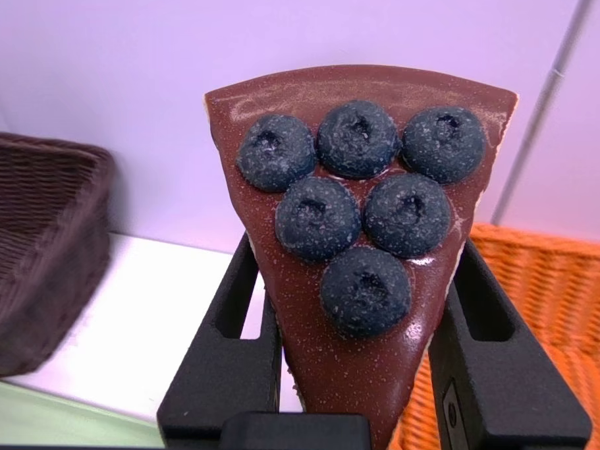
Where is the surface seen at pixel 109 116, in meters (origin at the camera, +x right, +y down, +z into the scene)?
(-0.151, -0.085, 0.340)

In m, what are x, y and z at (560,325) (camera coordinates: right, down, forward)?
(0.200, 0.077, 0.321)

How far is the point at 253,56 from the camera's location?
27.2 cm

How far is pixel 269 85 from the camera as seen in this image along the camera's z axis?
0.282 ft

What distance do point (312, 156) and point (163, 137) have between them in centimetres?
28.9

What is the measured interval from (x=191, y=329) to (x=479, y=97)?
0.327m

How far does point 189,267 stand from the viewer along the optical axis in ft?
1.351

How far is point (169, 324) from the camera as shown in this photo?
0.366 metres

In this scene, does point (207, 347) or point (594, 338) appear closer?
point (207, 347)

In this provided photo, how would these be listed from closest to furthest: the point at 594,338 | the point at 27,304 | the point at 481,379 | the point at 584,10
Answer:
the point at 481,379 < the point at 584,10 < the point at 27,304 < the point at 594,338

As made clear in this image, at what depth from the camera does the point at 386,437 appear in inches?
2.87

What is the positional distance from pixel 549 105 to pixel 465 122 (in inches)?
8.33

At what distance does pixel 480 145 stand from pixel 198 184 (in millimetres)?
316

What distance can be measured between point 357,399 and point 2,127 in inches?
16.75

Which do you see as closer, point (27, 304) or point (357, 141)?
point (357, 141)

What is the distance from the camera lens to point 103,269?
39.7 cm

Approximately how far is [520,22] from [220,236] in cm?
29.3

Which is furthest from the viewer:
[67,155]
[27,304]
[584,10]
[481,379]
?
[67,155]

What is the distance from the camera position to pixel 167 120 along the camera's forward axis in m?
0.327

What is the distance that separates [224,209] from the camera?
1.246 ft

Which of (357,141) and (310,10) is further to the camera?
(310,10)

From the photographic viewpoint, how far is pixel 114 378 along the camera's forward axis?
0.329m

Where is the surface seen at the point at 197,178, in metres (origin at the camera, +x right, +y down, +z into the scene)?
(-0.086, -0.039, 0.362)
